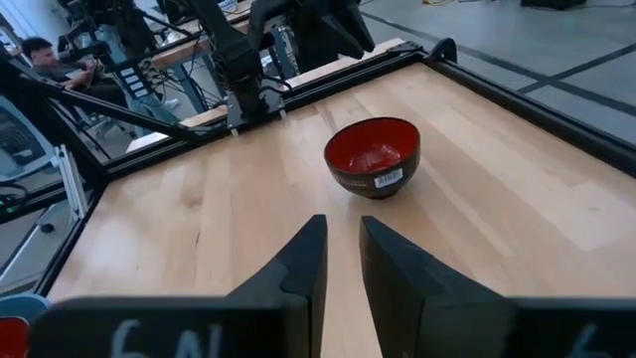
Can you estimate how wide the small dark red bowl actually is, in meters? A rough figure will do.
Approximately 0.11m
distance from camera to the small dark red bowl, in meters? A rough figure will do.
Approximately 0.43m
